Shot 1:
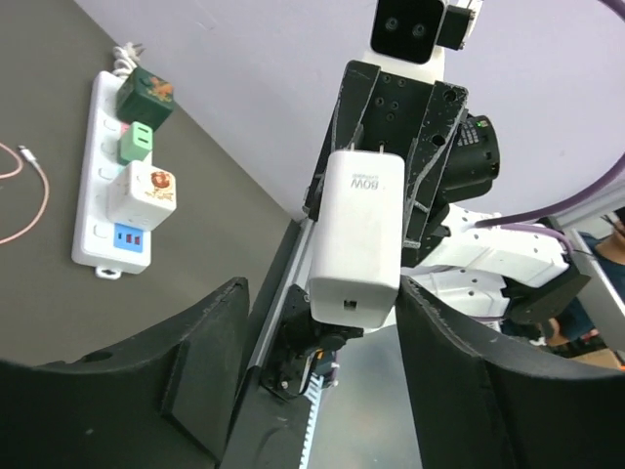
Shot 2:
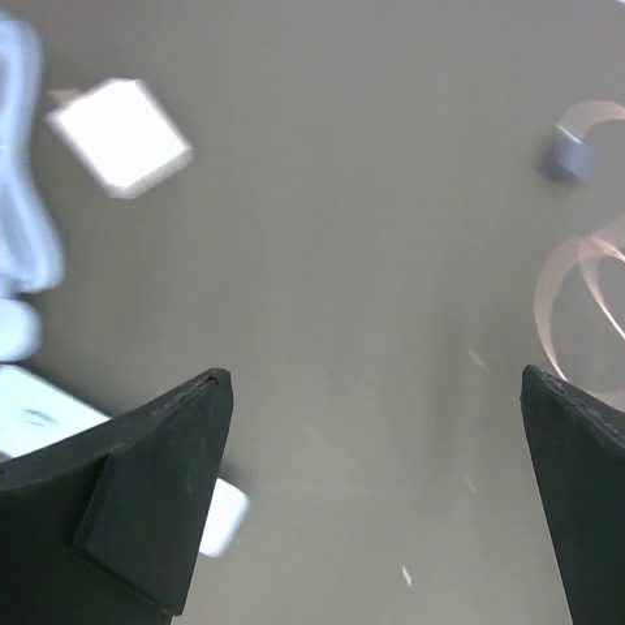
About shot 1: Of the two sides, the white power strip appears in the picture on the left.
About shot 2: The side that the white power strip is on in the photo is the left.
